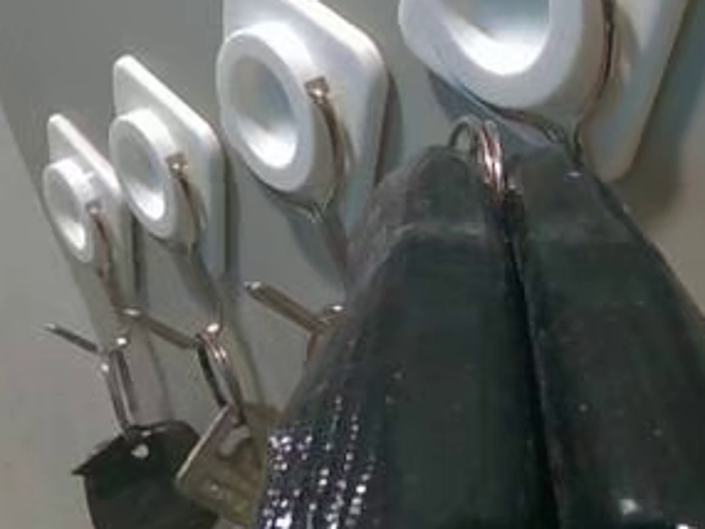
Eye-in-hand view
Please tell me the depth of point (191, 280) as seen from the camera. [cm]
Approximately 23.4 cm

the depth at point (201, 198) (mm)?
Approximately 207 mm

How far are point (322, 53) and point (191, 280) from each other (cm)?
Approximately 9.3 cm

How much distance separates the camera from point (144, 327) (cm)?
Approximately 25.1 cm

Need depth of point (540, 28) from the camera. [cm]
Approximately 11.3 cm

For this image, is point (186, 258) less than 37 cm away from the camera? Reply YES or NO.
YES

